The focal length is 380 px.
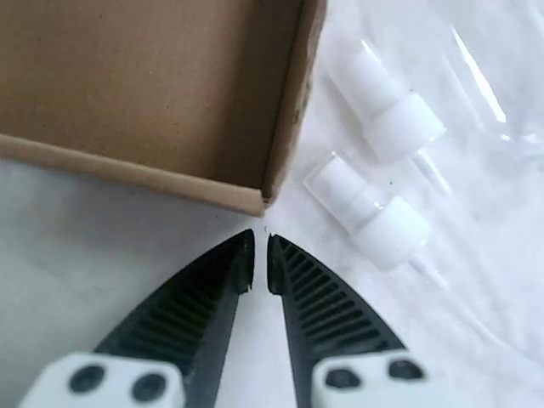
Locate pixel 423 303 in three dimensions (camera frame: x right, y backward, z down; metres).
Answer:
(0.061, -0.162, 0.042)

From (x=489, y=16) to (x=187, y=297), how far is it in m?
0.175

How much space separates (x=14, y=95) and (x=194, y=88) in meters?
0.070

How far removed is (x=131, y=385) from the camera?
7.3cm

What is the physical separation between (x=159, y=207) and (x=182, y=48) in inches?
2.61

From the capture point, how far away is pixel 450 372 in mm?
161

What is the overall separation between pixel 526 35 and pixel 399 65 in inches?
2.41

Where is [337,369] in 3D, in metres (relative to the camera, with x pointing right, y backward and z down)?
(0.012, -0.079, 0.034)

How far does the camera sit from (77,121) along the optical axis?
0.153 m

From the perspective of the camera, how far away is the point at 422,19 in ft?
0.553

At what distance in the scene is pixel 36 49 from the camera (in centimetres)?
15.3

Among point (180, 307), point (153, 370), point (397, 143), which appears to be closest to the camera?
point (153, 370)

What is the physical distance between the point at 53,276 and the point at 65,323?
0.019 metres

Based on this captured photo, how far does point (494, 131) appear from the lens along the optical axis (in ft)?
0.553

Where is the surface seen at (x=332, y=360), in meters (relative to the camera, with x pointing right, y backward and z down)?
(0.011, -0.081, 0.033)

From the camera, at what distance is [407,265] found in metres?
0.162

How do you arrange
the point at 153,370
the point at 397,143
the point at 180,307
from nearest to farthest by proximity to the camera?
the point at 153,370
the point at 180,307
the point at 397,143

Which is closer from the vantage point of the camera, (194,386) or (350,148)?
(194,386)

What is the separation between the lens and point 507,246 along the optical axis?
167 mm

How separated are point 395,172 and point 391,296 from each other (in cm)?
5.3

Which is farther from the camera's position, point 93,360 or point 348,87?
point 348,87

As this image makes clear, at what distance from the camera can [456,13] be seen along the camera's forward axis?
0.171 meters
